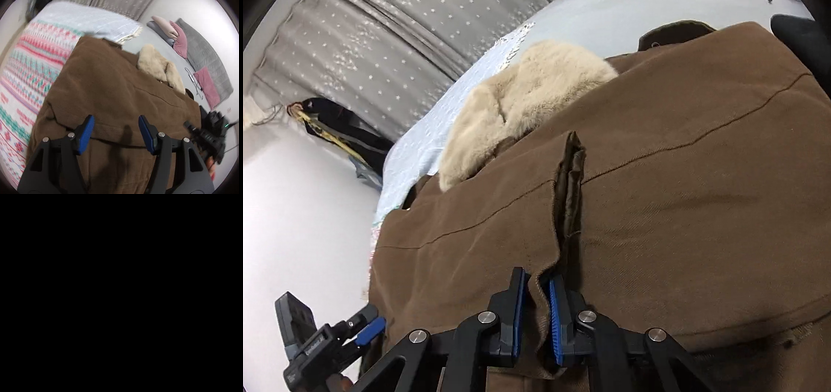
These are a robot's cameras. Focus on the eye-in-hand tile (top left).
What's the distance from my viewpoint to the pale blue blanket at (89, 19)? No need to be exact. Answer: approximately 381 millimetres
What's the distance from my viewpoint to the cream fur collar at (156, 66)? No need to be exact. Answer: approximately 279 millimetres
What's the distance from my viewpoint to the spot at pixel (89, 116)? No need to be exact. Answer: approximately 104 millimetres
